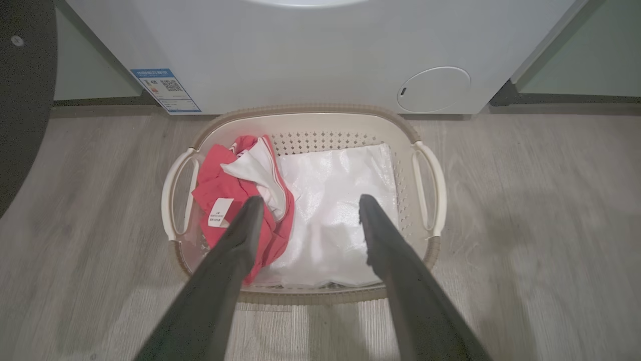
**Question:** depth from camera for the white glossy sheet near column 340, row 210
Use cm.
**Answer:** 37.8 cm.

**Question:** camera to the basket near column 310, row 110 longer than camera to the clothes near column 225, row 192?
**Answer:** Yes.

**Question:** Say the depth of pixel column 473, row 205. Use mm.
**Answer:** 422 mm.

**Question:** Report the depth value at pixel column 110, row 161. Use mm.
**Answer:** 514 mm.

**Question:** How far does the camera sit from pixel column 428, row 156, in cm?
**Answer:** 28.0 cm.

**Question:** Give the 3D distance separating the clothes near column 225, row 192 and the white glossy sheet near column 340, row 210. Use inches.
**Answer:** 6.7 in.

